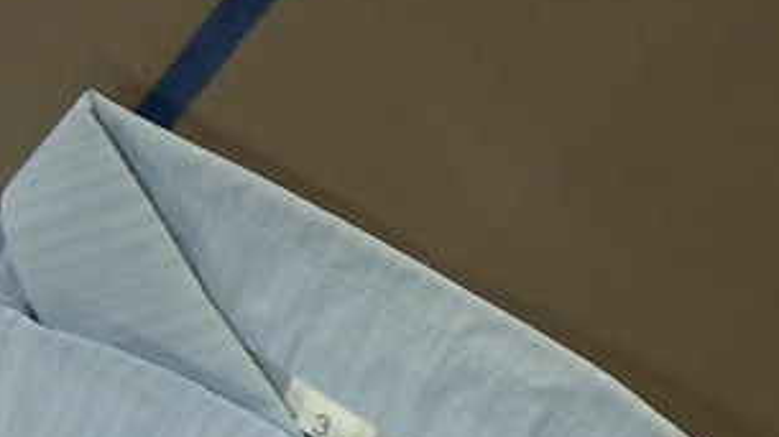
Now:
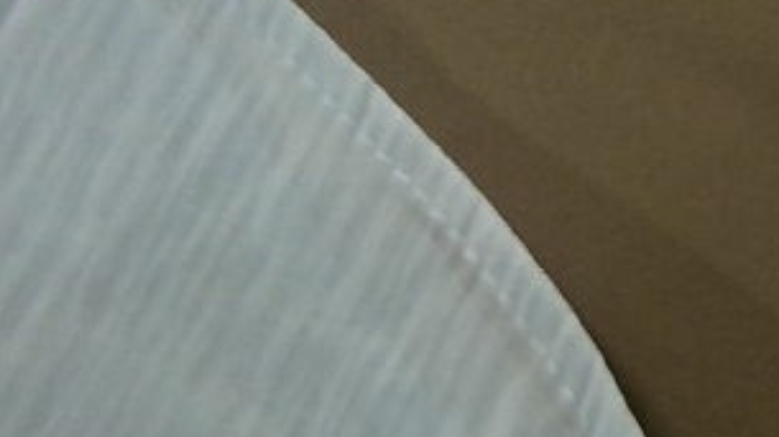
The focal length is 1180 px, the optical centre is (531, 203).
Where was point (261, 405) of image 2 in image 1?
out of view
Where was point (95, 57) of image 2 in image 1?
out of view
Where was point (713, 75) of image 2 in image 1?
out of view
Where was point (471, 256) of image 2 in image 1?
out of view
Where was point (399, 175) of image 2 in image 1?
out of view
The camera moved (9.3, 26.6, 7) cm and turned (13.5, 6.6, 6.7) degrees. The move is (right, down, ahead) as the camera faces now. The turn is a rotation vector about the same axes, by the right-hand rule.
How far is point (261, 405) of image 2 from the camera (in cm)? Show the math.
Match in image 1: out of view, so can't triangulate
Depth by eye ~ 16.6 cm
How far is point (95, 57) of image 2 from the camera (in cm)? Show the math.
Match in image 1: out of view, so can't triangulate
Depth by eye ~ 17.1 cm
